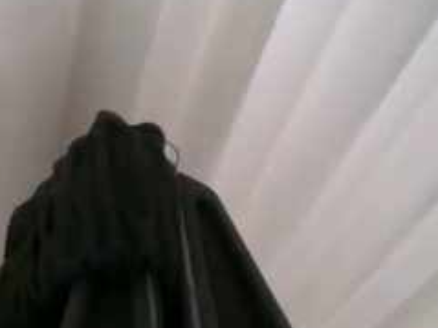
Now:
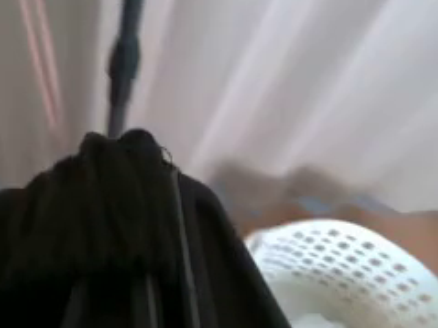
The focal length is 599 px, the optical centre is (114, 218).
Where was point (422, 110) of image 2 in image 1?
[292, 246]
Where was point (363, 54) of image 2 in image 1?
[222, 176]
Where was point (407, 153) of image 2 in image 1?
[290, 291]
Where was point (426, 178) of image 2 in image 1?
[314, 324]
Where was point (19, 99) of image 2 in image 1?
out of view
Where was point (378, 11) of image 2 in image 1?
[226, 136]
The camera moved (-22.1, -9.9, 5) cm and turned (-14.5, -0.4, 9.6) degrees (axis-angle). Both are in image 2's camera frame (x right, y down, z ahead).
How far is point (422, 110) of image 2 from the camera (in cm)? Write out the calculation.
Same point in image 1: (292, 246)
Lens distortion: small
With the camera's turn undone = (292, 246) rotated by (14.5, 0.4, -9.6) degrees = (291, 61)
Shift in x = 291 - 422 = -131 px
Pixels from centre = 291 - 114 = 177 px
Depth = (focal length * move right - pixels from centre * move ahead) / shift = (599 * (-22.1) - 177 * 5) / (-131) = (-13237.9 - 885) / (-131) = -14122.9 / (-131) = 107.8 cm
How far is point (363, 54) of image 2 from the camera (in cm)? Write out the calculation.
Same point in image 1: (222, 176)
Lens distortion: small
With the camera's turn undone = (222, 176) rotated by (14.5, 0.4, -9.6) degrees = (210, -1)
Shift in x = 210 - 363 = -153 px
Pixels from centre = 210 - 114 = 96 px
Depth = (focal length * move right - pixels from centre * move ahead) / shift = (599 * (-22.1) - 96 * 5) / (-153) = (-13237.9 - 480) / (-153) = -13717.9 / (-153) = 89.7 cm
